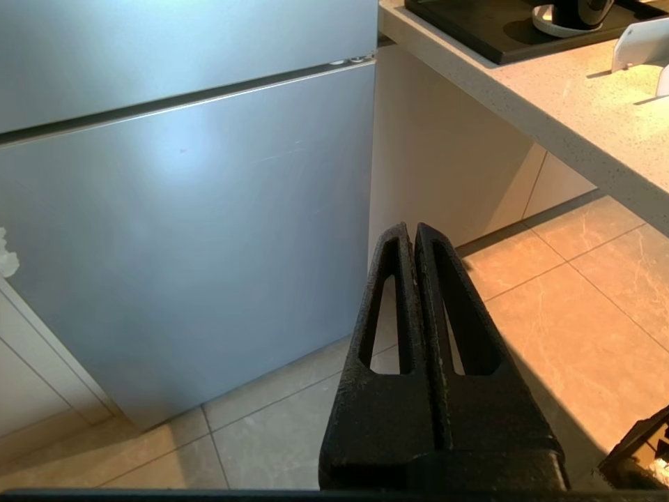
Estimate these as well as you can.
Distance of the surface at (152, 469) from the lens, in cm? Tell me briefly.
About 109.2 centimeters.
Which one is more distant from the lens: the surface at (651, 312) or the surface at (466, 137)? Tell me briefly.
The surface at (651, 312) is more distant.
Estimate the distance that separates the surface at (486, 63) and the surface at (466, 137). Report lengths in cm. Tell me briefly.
47.9 centimeters or so.
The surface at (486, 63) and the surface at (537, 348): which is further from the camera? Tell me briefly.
The surface at (537, 348), by depth.
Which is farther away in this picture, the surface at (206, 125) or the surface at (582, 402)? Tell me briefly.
The surface at (582, 402) is deeper.
